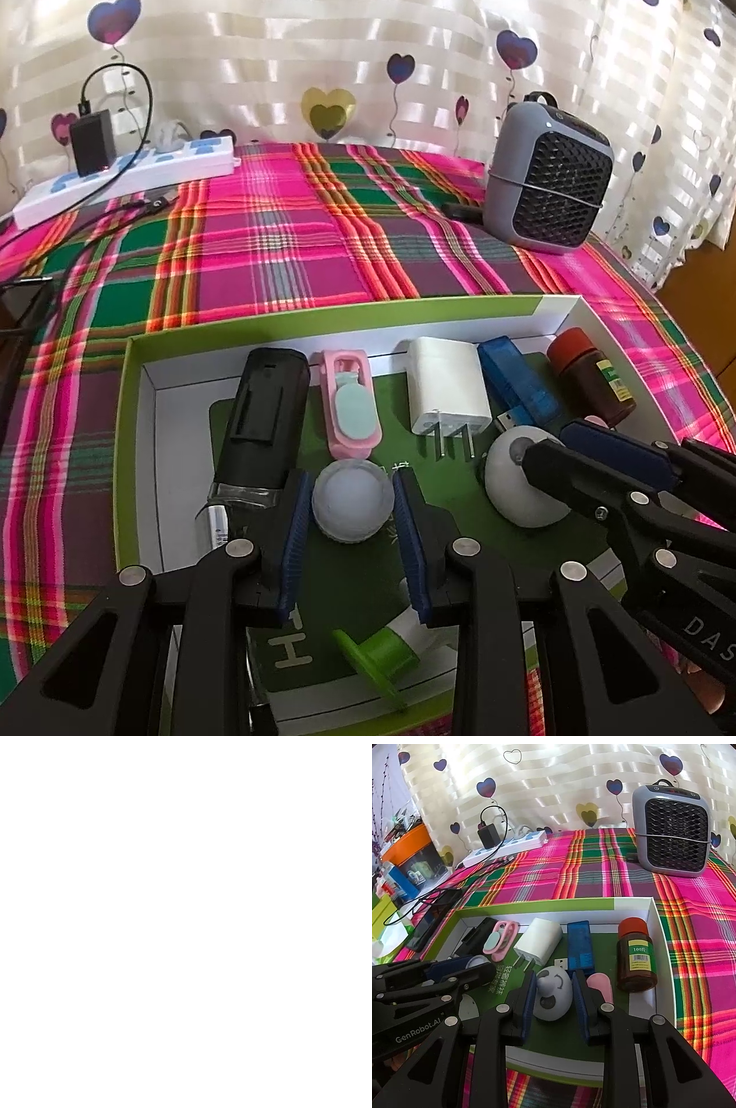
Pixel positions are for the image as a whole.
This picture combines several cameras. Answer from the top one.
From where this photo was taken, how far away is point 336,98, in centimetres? About 35.2 cm
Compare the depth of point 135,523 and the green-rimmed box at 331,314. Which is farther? The green-rimmed box at 331,314
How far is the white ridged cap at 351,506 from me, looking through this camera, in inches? About 4.3 in
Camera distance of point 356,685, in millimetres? About 83 mm
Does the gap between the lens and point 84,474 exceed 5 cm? Yep
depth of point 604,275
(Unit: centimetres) About 30.7 cm
